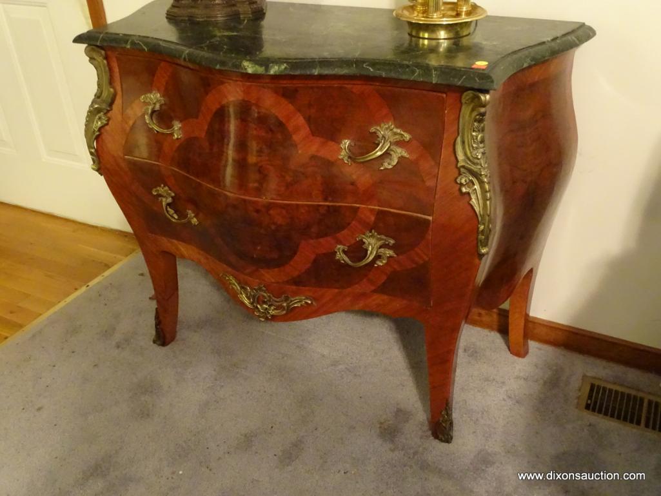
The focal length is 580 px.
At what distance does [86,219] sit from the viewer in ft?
7.49

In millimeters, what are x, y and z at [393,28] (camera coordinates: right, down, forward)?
(123, -433, 1140)

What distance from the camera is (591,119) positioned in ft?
4.24

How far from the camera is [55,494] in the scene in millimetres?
1235

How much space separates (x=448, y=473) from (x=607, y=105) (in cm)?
87

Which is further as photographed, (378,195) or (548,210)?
(548,210)

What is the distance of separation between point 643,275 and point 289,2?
1.09m

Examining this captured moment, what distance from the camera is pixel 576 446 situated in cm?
129

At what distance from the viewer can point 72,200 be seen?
2.26 m

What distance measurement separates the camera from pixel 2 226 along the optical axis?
233 cm

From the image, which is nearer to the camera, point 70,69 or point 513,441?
point 513,441

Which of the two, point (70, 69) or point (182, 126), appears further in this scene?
point (70, 69)

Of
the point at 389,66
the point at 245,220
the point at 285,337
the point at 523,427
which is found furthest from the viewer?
the point at 285,337

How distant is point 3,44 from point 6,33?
5cm

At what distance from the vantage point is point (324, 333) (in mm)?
1656

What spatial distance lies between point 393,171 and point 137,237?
0.76 m

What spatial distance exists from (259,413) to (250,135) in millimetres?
707

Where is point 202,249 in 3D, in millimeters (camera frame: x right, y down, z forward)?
(-288, 3, 1299)

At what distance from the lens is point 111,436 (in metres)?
1.37

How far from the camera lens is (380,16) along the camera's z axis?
125cm

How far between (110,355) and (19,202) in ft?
3.84

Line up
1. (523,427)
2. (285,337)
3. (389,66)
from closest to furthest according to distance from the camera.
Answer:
(389,66), (523,427), (285,337)

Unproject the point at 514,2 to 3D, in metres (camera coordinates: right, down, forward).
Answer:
(0.40, -0.54, 1.26)
